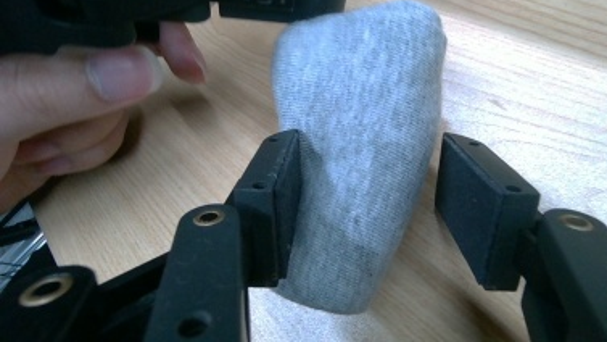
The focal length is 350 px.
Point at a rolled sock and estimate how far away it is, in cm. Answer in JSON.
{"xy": [358, 157], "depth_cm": 9.0}
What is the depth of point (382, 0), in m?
0.16
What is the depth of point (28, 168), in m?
0.14
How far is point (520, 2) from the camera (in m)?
0.13
